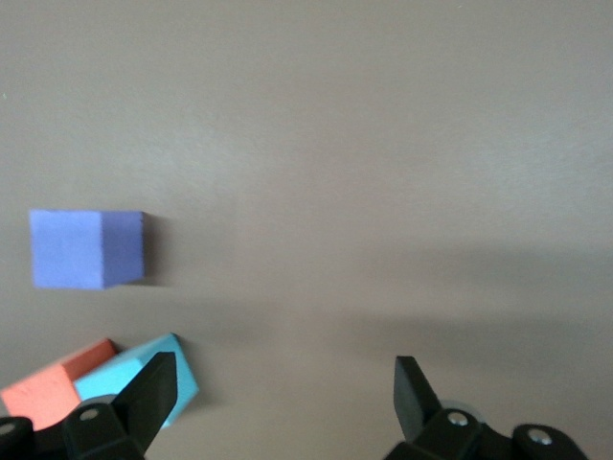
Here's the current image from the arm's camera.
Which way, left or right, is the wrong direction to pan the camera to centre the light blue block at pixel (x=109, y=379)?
right
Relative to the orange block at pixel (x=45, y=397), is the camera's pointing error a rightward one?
yes
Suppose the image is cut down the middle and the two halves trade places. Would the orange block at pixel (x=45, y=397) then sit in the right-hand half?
yes
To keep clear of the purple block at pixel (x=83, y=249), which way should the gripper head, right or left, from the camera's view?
right
